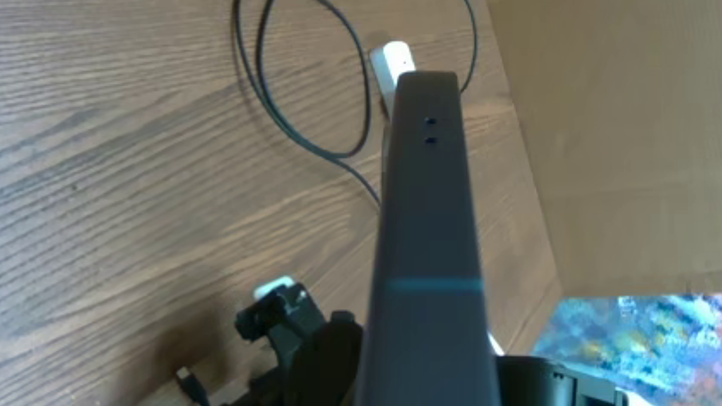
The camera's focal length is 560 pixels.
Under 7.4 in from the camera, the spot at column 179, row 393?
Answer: no
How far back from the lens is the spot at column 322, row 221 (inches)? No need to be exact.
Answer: About 23 in.
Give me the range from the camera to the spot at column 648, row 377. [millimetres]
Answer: It's about 1062 mm away.
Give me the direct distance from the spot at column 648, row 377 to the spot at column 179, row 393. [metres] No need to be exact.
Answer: Around 0.97 m.
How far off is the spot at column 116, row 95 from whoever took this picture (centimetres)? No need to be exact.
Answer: Close to 43 cm.
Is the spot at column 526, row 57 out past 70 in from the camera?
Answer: no
